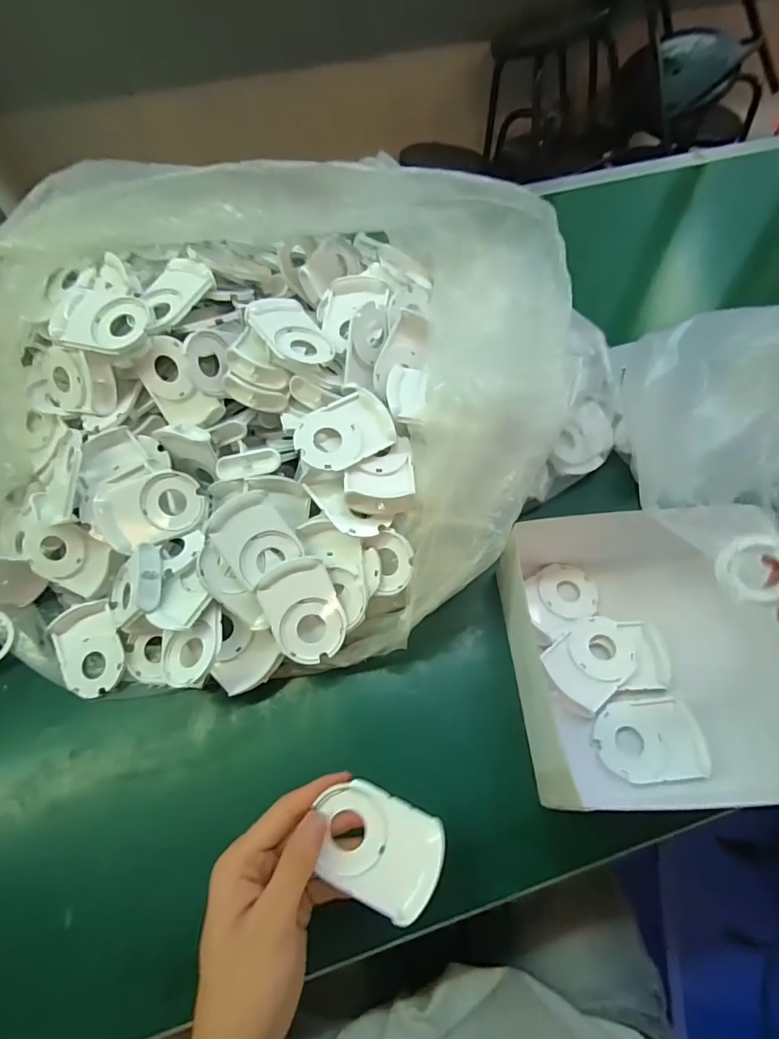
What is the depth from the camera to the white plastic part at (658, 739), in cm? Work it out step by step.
Edges: (592, 740), (705, 740)
True size across the line of sight ≈ 8.9 cm
Apparent size = 705 − 592 = 113 px
Focal length ≈ 460 px
Depth = focal length × true size / apparent size = 460 × 8.9 / 113 = 36.2 cm
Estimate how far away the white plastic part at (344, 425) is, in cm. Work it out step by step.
Edges: (300, 456), (389, 412)
True size across the line of sight ≈ 8.3 cm
Apparent size = √((389 − 300)² + (456 − 412)²) = 99 px
Depth = focal length × true size / apparent size = 460 × 8.3 / 99 = 38.6 cm
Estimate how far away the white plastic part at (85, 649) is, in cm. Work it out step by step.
Edges: (73, 606), (103, 694)
True size across the line of sight ≈ 8.4 cm
Apparent size = √((103 − 73)² + (694 − 606)²) = 93 px
Depth = focal length × true size / apparent size = 460 × 8.4 / 93 = 41.5 cm
